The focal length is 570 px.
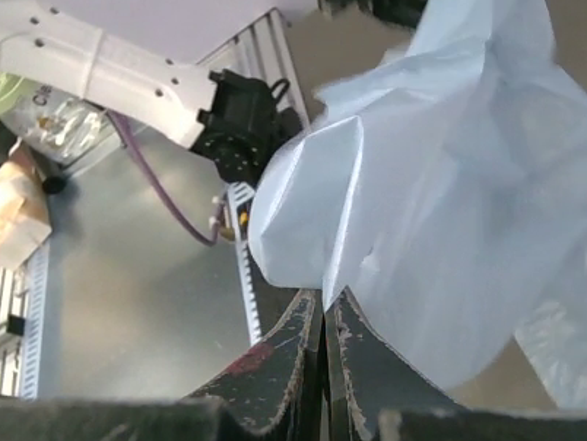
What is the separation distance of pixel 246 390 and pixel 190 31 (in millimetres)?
823

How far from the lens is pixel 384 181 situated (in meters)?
0.14

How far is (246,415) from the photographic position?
6.8 cm

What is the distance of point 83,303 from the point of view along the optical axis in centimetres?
78.7

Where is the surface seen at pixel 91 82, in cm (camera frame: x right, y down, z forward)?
(-17.3, -11.9, 50.5)

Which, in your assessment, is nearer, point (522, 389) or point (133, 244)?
point (522, 389)

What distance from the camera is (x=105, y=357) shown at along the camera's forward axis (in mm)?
712

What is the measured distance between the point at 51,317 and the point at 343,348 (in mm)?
803

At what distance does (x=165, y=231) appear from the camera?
0.75m

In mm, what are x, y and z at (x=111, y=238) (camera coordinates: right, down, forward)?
(-250, 25, 815)

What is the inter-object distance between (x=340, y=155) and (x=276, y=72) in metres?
0.65

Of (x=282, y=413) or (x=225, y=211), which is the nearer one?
(x=282, y=413)

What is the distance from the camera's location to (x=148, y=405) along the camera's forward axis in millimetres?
35

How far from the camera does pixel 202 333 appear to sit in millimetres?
632

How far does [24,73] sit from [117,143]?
426mm

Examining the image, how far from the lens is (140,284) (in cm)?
73.4

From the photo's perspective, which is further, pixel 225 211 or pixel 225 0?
pixel 225 0

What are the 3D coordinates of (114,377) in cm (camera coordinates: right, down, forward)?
(-20.8, 18.3, 68.7)

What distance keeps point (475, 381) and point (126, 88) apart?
0.38 m

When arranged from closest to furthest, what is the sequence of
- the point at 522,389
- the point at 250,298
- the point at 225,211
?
the point at 522,389, the point at 250,298, the point at 225,211

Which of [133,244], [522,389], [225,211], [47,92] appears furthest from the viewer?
[47,92]

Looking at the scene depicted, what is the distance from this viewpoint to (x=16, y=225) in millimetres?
875

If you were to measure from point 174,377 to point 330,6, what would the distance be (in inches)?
18.32
